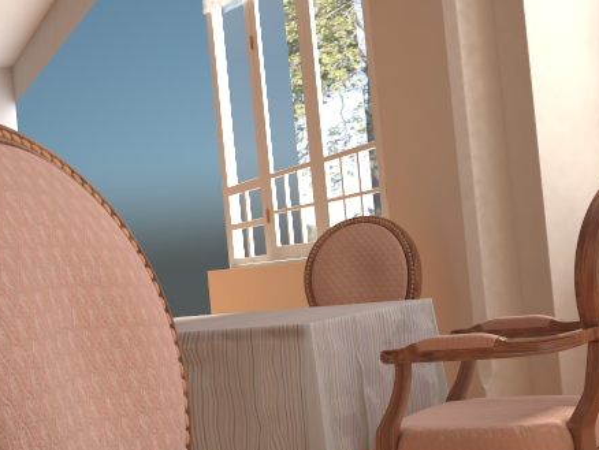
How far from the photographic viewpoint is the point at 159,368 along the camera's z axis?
3.07ft

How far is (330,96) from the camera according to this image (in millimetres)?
5949

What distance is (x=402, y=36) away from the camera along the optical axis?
3977mm

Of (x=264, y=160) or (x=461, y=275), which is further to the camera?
(x=264, y=160)

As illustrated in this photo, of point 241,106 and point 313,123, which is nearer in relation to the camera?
point 313,123

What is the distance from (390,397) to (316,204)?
11.2 feet

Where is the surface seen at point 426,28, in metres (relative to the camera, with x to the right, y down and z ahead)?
(0.40, -0.62, 3.82)

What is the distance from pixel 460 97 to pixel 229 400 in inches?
59.0

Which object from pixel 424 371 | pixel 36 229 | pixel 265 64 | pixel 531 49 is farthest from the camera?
pixel 265 64

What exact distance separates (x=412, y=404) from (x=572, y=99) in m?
1.15

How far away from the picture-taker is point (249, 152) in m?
7.20

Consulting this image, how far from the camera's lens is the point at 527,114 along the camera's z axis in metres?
3.58

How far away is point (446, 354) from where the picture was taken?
8.23 ft

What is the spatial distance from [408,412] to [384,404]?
0.14 meters

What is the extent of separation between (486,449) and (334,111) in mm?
3588

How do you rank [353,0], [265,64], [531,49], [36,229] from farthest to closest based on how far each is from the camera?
[265,64] > [353,0] > [531,49] > [36,229]

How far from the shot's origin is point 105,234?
925 millimetres

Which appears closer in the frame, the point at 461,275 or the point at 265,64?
the point at 461,275

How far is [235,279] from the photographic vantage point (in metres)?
7.12

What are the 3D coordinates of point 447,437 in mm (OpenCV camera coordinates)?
(307, 439, 2516)

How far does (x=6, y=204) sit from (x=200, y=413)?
1834 millimetres

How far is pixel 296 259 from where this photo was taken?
6.56m

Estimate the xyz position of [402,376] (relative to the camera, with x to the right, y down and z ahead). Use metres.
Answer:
(0.22, 0.32, 2.55)
